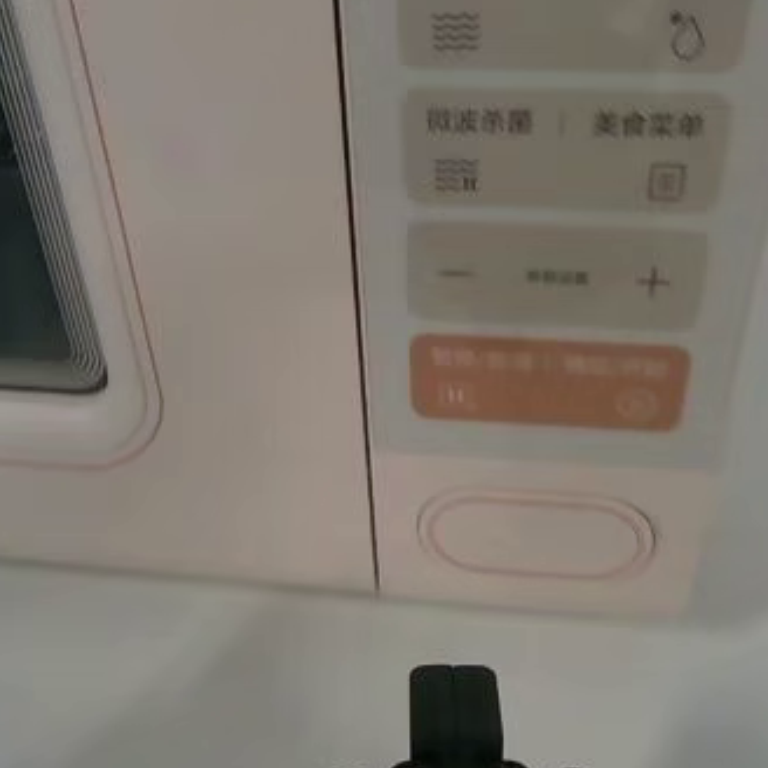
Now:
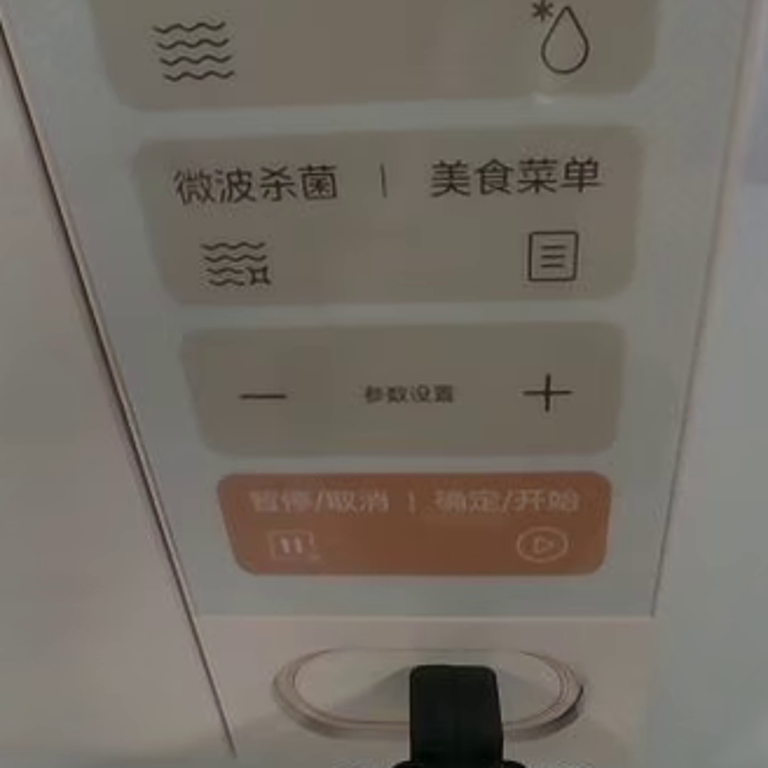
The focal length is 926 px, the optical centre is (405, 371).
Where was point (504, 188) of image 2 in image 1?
[640, 133]
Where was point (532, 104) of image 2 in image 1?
[663, 77]
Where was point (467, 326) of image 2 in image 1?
[603, 228]
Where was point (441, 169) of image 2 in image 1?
[600, 118]
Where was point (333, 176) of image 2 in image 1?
[530, 118]
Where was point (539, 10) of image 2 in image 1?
[674, 18]
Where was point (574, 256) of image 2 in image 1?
[681, 182]
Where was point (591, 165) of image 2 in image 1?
[697, 120]
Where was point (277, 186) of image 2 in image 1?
[492, 122]
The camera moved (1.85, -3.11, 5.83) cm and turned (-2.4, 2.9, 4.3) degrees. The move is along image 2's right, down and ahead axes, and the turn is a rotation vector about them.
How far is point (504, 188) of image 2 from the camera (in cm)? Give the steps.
Same point in image 1: (640, 133)
Lens distortion: small
Without the rotation = (640, 133) rotated by (2.4, -2.9, -4.3) degrees = (573, 79)
Disparity in y = 79 - 188 = -109 px
Pixels from centre = 79 - 371 = -292 px
Depth = (focal length * move down - pixels from centre * move ahead) / disparity = (926 * (-3.11) - (-292) * 5.83) / (-109) = (-2879.86 - (-1702.36)) / (-109) = -1177.5 / (-109) = 10.8 cm
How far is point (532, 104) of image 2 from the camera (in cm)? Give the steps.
Same point in image 1: (663, 77)
Lens distortion: small
Without the rotation = (663, 77) rotated by (2.4, -2.9, -4.3) degrees = (592, 21)
Disparity in y = 21 - 104 = -83 px
Pixels from centre = 21 - 371 = -350 px
Depth = (focal length * move down - pixels from centre * move ahead) / disparity = (926 * (-3.11) - (-350) * 5.83) / (-83) = (-2879.86 - (-2040.5)) / (-83) = -839.36 / (-83) = 10.1 cm
